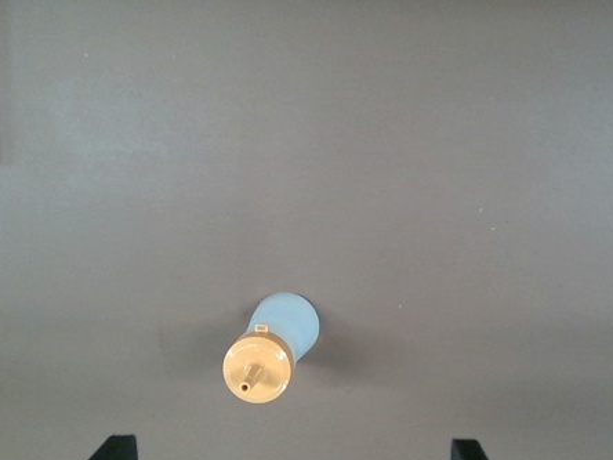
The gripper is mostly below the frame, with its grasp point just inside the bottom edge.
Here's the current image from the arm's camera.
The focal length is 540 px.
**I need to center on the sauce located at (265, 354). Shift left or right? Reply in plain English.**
Relative to the end effector, the sauce located at (265, 354) falls on the left.

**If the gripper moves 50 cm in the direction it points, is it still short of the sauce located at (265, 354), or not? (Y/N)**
N

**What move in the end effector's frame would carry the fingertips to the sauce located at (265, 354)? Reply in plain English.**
In the gripper's own frame, the offset from the fingertips to the sauce located at (265, 354) is 3.9 cm to the left, 4.2 cm down and 23.9 cm forward.

